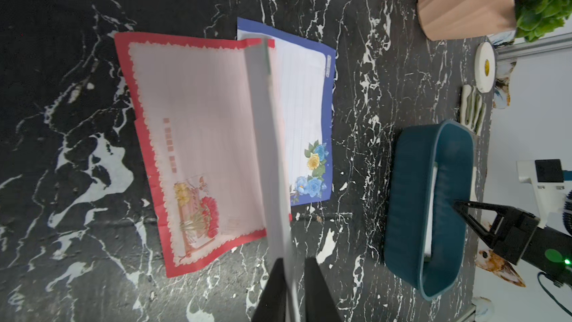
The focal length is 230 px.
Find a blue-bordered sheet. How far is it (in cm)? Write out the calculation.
Location: (302, 103)
Edge pixels: (282, 31), (332, 186)
Apparent size = √((332 − 282)² + (186 − 31)²) = 163 px
True size ≈ 17.0 cm
Distance from the camera = focal length × true size / apparent size = 230 × 17.0 / 163 = 24.0 cm
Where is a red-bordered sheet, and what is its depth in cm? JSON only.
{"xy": [191, 141], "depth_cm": 17.2}
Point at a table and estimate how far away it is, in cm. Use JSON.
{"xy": [87, 50], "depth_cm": 14.1}
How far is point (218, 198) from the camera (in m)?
0.186
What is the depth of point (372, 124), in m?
0.318
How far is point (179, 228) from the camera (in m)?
0.169
